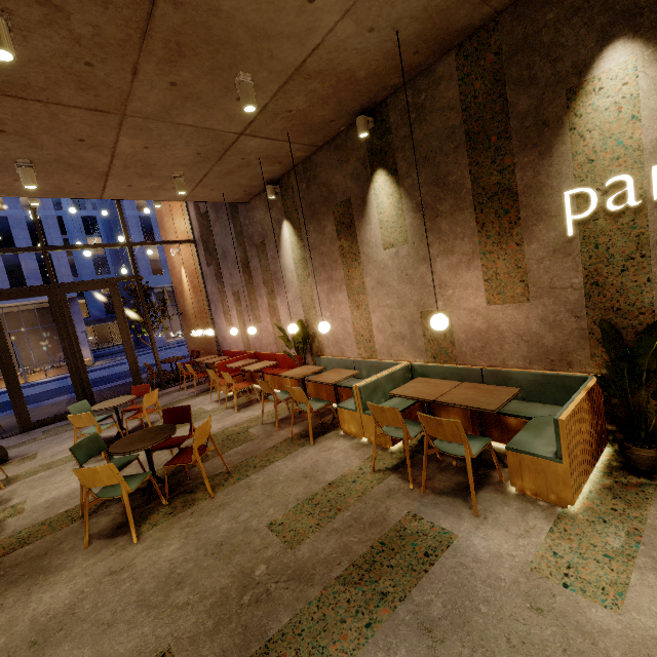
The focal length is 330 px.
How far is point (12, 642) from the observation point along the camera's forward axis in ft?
8.10

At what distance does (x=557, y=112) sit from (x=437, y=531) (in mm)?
4054

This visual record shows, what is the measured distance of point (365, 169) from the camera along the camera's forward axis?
16.7 ft

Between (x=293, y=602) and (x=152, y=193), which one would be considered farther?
(x=152, y=193)

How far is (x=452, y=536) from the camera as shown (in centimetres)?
269

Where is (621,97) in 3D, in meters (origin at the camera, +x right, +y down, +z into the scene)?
(2.54, -2.01, 2.85)

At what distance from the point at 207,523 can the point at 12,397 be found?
828cm

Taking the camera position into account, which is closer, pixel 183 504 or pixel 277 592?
pixel 277 592

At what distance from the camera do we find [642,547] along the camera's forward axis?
229 cm

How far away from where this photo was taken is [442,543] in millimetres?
2639

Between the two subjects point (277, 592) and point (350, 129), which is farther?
point (350, 129)

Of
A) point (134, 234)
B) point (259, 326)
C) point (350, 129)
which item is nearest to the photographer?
point (350, 129)

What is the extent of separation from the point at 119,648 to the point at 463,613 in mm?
2341

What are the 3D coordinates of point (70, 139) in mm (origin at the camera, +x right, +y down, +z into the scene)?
(-3257, -2390, 4145)

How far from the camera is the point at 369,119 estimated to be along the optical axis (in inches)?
184

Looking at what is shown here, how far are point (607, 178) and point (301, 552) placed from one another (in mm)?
4339

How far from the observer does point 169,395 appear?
9492 mm

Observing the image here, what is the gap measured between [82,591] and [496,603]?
331 cm

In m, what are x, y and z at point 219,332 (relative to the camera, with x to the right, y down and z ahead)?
(-3.77, 0.12, 11.34)

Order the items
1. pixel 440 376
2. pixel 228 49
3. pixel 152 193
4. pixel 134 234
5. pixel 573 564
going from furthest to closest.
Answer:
pixel 134 234 → pixel 152 193 → pixel 440 376 → pixel 228 49 → pixel 573 564

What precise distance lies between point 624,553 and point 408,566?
58.4 inches

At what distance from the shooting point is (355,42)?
3.40 m

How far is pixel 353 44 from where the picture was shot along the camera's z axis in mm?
3424
